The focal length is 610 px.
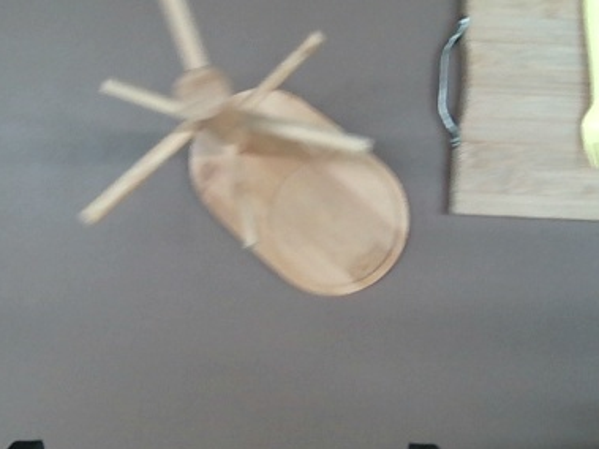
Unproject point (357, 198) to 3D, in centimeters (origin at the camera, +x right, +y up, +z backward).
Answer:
(5.3, 2.4, -57.2)

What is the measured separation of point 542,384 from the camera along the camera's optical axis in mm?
598

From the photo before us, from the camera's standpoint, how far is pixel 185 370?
0.582 m

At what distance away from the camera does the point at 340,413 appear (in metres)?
0.591

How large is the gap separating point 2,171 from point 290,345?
319mm

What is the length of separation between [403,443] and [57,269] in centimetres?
37.5

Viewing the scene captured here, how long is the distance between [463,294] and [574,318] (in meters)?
0.109

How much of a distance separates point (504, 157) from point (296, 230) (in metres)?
0.200

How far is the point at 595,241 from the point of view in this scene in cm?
59.2

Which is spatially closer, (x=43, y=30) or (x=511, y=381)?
(x=43, y=30)

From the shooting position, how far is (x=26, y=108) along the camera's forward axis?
22.17 inches

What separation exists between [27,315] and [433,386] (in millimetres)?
398

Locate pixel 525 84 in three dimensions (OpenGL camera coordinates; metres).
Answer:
(0.202, 0.125, -0.564)

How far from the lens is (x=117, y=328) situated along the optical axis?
577mm

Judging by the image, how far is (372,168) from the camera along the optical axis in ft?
1.871

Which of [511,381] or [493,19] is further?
[511,381]

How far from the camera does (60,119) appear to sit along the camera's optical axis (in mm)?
565

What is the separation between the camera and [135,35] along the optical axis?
0.565 metres

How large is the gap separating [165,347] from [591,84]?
18.03 inches

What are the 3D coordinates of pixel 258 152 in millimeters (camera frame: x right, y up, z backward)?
(-38, 66, -564)
